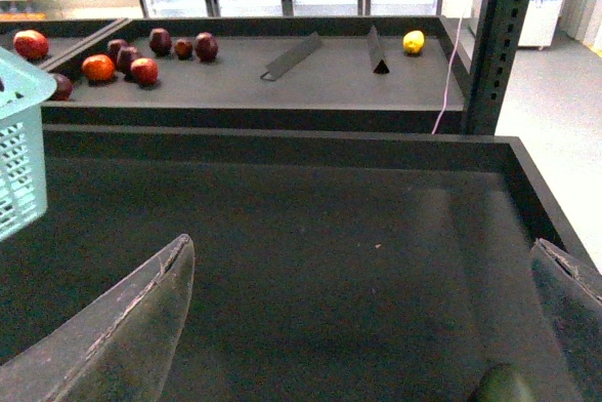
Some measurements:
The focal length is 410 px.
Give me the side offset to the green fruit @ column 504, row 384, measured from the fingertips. 17.4 centimetres right
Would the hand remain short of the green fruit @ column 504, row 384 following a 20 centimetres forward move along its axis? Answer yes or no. no
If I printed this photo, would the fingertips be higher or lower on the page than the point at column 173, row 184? lower
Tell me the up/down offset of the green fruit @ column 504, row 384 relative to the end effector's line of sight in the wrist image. 34.0 centimetres down
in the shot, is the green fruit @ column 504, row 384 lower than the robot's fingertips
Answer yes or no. yes
